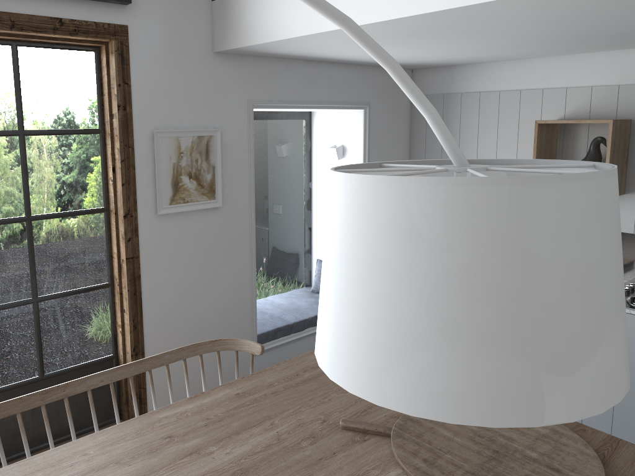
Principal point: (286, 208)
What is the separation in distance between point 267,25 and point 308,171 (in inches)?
76.1

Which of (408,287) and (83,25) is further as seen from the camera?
(83,25)

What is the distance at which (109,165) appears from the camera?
2.99m

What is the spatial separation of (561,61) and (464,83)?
70cm

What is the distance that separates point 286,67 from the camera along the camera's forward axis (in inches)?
141

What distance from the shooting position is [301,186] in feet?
15.1

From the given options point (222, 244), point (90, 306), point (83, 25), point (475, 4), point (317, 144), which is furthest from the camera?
point (317, 144)

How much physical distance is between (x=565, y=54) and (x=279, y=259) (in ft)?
8.31

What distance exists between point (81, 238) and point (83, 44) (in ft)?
3.36

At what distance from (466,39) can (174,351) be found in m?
2.09

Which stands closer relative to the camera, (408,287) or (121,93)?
(408,287)

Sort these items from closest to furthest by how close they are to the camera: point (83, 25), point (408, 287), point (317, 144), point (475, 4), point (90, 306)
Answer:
1. point (408, 287)
2. point (475, 4)
3. point (83, 25)
4. point (90, 306)
5. point (317, 144)

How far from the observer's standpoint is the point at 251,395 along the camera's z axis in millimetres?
2019

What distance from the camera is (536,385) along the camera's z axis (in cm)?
63

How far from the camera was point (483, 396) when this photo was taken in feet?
2.08

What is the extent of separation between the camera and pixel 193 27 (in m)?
3.11

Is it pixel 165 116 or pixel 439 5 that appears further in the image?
pixel 165 116

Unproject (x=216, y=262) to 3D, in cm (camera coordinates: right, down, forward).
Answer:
(-43, 33, 340)

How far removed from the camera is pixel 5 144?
2.68 meters

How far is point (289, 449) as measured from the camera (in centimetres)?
169

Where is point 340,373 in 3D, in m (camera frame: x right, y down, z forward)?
(0.07, 0.22, 0.75)

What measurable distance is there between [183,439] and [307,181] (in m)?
3.07

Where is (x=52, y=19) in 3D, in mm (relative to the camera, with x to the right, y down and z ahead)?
(-1117, -903, 2615)
